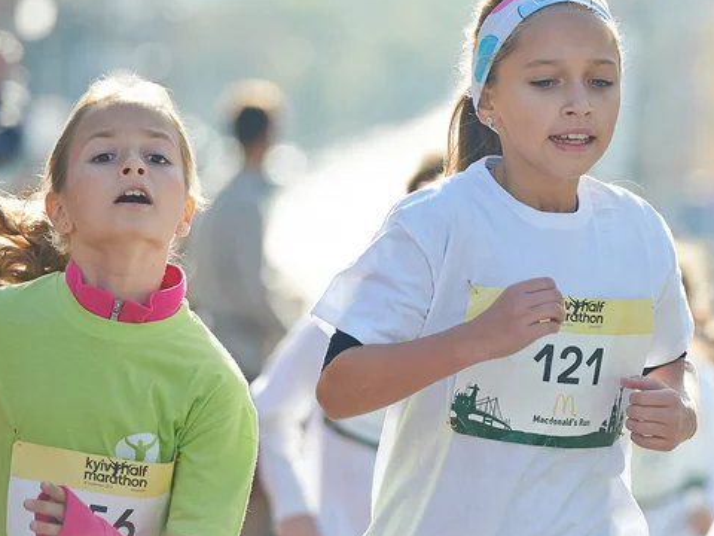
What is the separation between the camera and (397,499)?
7.78 metres

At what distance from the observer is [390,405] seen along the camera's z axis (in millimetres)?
7755

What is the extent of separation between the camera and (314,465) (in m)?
11.8

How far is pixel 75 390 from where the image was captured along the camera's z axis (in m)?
7.12

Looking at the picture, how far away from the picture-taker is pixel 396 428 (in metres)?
7.90

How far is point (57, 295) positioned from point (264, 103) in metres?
12.7

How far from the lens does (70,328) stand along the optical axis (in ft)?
23.8

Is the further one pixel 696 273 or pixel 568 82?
pixel 696 273

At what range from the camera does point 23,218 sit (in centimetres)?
841

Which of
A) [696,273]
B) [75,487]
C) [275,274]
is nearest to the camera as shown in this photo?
[75,487]

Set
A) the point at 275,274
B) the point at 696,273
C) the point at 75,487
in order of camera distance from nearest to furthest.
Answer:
the point at 75,487 → the point at 696,273 → the point at 275,274

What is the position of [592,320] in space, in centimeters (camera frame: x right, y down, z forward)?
(46, 10, 769)

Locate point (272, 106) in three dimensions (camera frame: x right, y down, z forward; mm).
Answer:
(-440, -844, 20402)

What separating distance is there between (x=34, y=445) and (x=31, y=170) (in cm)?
2451

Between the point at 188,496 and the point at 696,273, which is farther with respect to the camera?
the point at 696,273

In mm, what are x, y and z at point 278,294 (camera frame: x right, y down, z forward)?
(-469, 156, 23436)

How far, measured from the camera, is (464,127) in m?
8.83

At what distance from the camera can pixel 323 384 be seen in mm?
7520

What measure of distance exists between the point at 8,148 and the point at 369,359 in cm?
747

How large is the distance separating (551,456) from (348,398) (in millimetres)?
479

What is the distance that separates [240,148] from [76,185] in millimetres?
12151

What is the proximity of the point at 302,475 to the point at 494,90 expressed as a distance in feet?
13.0

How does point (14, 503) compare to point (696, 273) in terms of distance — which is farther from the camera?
point (696, 273)
